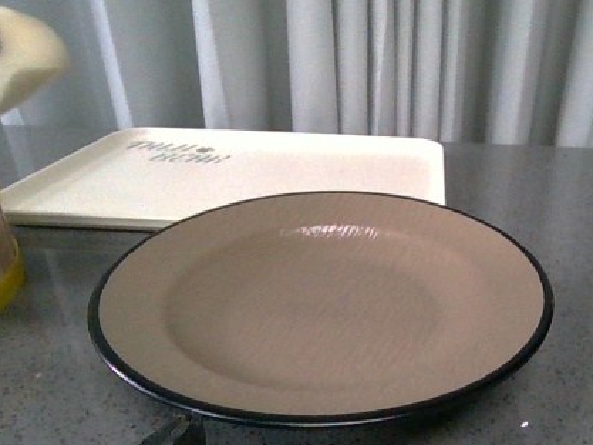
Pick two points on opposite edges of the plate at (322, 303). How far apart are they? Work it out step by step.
Physical span ≈ 21.3 cm
Edge pixels: (88, 309), (553, 309)
Span in the image = 553 - 88 = 465 px
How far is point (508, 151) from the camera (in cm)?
69.3
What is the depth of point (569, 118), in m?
0.701
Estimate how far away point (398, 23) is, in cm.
63.9
